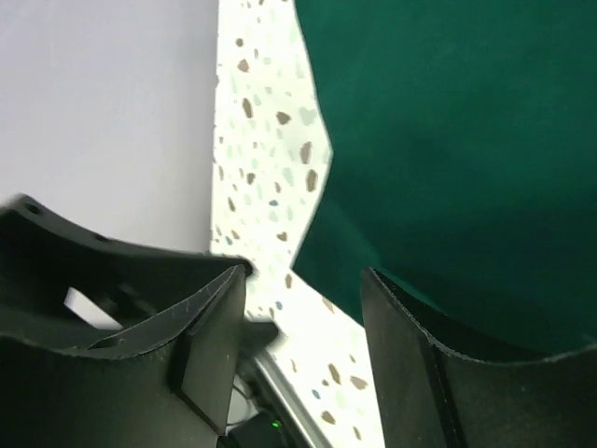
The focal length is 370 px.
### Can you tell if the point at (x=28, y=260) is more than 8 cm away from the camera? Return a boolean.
True

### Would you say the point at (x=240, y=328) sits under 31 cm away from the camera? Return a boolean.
True

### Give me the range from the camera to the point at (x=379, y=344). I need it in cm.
Looks like 11.3 cm.

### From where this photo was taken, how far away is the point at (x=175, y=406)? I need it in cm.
Roughly 7.1 cm from the viewpoint.

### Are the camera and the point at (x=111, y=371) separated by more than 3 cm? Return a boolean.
True

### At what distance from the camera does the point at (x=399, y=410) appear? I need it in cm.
The depth is 9.0 cm.

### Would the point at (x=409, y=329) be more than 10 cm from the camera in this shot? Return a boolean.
False

